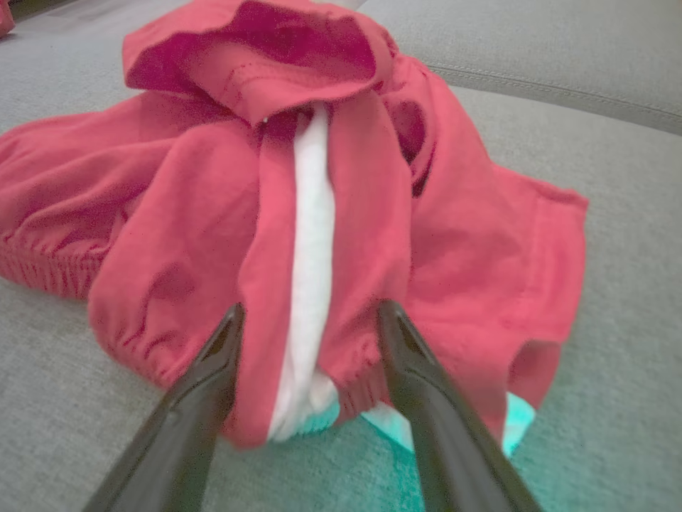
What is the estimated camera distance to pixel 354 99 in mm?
111

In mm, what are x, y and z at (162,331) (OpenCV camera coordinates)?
(-49, 20, 91)

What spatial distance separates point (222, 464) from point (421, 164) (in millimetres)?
115

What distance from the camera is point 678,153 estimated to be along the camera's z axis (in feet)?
0.75

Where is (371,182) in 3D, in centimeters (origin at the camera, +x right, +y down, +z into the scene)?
(0.9, -2.2, 11.0)

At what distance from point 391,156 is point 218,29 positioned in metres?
0.07

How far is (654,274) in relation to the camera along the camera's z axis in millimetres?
147

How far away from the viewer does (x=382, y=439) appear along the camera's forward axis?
0.10 metres

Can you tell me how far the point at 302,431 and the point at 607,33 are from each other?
56.7 cm

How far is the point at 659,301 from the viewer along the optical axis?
0.14 metres

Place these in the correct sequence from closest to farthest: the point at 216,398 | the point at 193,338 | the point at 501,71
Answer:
the point at 216,398 → the point at 193,338 → the point at 501,71

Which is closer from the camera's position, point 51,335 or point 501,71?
point 51,335

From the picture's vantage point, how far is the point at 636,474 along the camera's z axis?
96mm

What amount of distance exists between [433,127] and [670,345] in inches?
4.40

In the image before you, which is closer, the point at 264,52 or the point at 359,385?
the point at 359,385

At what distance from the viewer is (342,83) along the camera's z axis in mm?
111

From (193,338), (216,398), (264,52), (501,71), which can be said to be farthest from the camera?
(501,71)

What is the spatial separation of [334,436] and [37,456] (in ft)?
0.28

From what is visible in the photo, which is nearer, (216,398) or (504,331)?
(216,398)

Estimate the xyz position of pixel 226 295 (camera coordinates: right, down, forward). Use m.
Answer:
(-0.035, 0.012, 0.103)

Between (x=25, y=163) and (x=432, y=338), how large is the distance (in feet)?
0.48

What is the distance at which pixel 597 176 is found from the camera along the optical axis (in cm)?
19.3

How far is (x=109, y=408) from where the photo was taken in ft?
0.32
